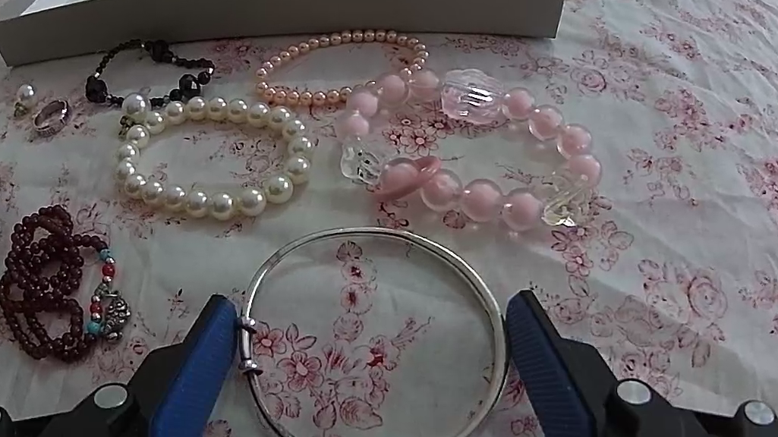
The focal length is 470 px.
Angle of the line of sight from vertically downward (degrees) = 35
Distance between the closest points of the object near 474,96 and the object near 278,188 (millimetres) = 10
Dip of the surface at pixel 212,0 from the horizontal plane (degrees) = 87
